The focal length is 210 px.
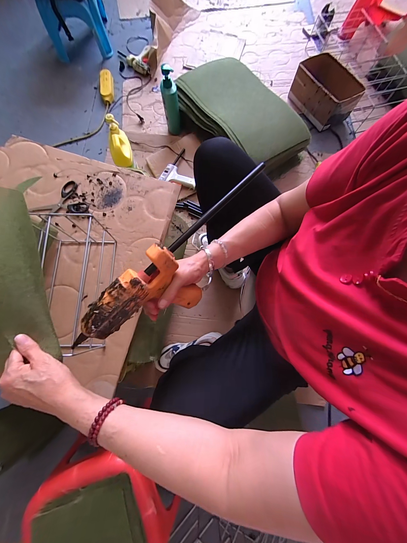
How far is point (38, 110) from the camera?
1002mm

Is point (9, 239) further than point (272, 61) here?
No

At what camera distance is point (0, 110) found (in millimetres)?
1001

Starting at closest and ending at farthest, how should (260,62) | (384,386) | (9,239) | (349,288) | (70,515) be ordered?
(384,386) < (349,288) < (9,239) < (70,515) < (260,62)

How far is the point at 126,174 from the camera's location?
562mm

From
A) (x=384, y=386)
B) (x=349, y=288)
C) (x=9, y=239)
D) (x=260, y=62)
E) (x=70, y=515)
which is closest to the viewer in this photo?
(x=384, y=386)

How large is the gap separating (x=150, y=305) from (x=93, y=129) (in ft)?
3.621

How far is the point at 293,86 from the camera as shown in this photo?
3.291 ft

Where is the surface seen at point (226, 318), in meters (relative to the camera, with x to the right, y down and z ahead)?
(0.090, 0.183, 0.808)

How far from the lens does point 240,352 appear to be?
16.81 inches

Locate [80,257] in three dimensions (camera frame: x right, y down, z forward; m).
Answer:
(-0.301, -0.034, 0.508)

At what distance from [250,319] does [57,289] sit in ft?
1.535

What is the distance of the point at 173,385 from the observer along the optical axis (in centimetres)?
36.5

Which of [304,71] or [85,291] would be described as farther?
[304,71]

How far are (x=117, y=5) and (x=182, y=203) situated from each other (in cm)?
125.3

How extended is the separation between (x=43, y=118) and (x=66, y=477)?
1402 millimetres

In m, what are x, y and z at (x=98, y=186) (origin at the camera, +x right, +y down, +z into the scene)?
(-0.278, -0.226, 0.552)

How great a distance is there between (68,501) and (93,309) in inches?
17.40

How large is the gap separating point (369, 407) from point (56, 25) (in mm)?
1760

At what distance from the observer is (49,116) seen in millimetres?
1015

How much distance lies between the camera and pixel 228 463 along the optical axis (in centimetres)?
23.6

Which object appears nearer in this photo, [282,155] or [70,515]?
[70,515]

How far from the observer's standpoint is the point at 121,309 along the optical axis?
0.287m
